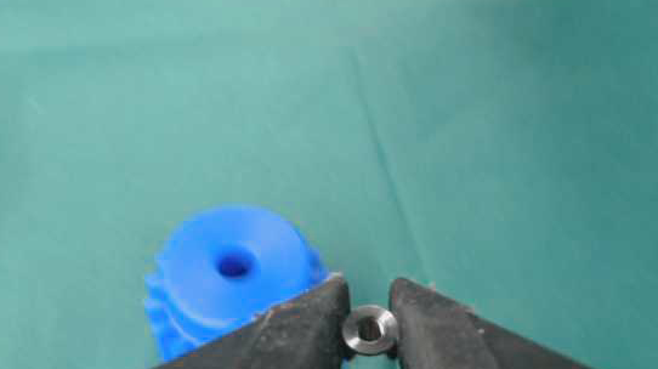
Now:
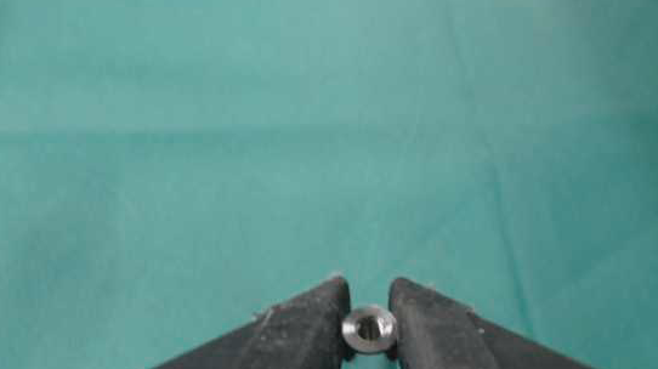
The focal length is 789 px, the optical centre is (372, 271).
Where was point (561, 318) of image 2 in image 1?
[417, 168]
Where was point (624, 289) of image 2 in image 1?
[470, 143]
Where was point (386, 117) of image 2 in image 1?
[263, 27]
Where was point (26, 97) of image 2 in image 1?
out of view
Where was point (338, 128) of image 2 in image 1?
[220, 38]
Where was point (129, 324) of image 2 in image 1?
[43, 197]
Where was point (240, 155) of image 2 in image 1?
[135, 64]
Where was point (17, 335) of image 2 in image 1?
out of view
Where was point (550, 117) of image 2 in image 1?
[406, 18]
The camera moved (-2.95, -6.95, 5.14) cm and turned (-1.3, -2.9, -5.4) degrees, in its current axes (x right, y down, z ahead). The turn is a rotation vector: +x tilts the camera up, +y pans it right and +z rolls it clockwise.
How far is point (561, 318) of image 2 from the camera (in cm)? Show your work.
Match in image 1: (417, 168)
Lens distortion: small
Without the rotation = (417, 168) rotated by (1.3, 2.9, 5.4) degrees = (468, 156)
Shift in y = 156 - 318 = -162 px
Pixels from centre = 156 - 271 = -115 px
Depth = (focal length * move down - pixels from centre * move ahead) / shift = (789 * (-6.95) - (-115) * 5.14) / (-162) = (-5483.55 - (-591.1)) / (-162) = -4892.45 / (-162) = 30.2 cm
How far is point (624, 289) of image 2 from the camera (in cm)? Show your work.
Match in image 1: (470, 143)
Lens distortion: small
Without the rotation = (470, 143) rotated by (1.3, 2.9, 5.4) degrees = (524, 135)
Shift in y = 135 - 289 = -154 px
Pixels from centre = 135 - 271 = -136 px
Depth = (focal length * move down - pixels from centre * move ahead) / shift = (789 * (-6.95) - (-136) * 5.14) / (-154) = (-5483.55 - (-699.04)) / (-154) = -4784.51 / (-154) = 31.1 cm
